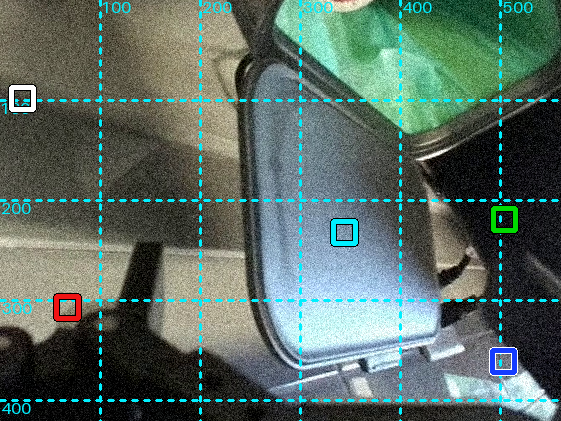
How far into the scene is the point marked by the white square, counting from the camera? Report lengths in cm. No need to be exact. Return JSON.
{"result_cm": 34}
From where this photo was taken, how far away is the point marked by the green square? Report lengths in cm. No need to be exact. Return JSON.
{"result_cm": 48}
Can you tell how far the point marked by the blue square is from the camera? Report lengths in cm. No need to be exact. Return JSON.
{"result_cm": 102}
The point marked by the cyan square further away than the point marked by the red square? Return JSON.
{"result": false}
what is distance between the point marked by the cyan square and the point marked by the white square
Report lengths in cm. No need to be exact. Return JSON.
{"result_cm": 21}
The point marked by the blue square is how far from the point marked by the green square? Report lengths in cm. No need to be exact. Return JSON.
{"result_cm": 61}
